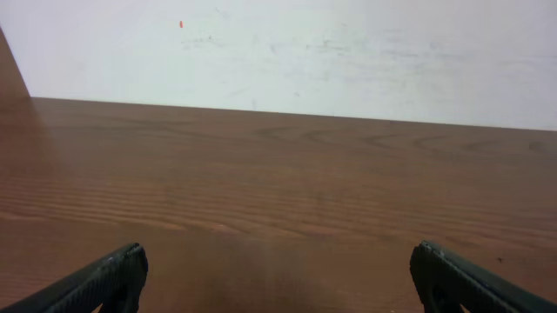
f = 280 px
- Which of the spot at [411, 56] and the spot at [310, 196] is at the front, depth-wise?
= spot at [310, 196]
- How far is the white wall at [287, 52] from me, looking through this camera? (Unit: inches)
= 21.5
- Please determine how far apart the spot at [223, 36] and the white wall at [287, 52] are. (Unit: inches)
= 4.9
- How far away does the spot at [345, 147] sit from the point where this was shot? (Unit: inches)
= 19.7
- If you measured straight from the spot at [345, 147] to the spot at [307, 88] with a ruler, what would you get? (Unit: inches)
= 6.2
